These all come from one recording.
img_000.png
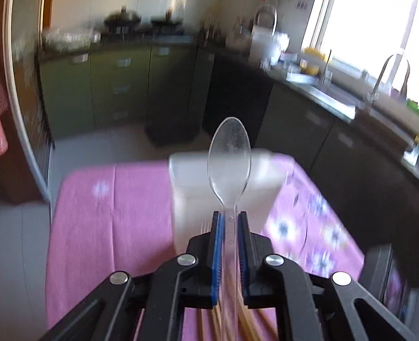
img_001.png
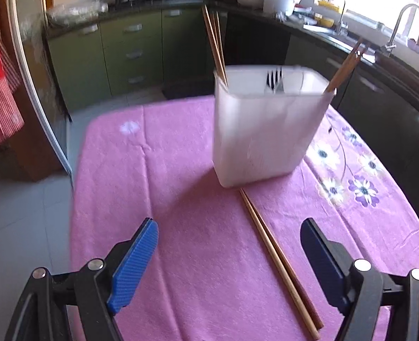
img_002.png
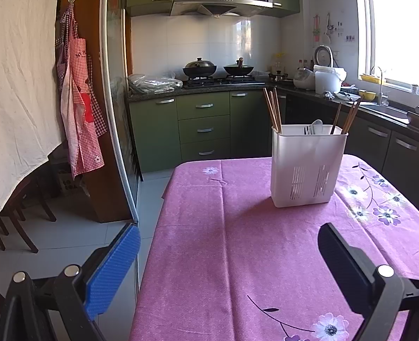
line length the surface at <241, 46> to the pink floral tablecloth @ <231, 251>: 2.381 meters
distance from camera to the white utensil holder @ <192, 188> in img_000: 0.227 meters
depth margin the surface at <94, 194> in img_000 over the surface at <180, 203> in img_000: 0.157 meters
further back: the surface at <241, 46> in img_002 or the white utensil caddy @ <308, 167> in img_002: the surface at <241, 46> in img_002
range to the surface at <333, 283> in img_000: 0.063 meters
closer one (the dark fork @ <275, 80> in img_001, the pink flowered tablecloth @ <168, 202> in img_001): the dark fork
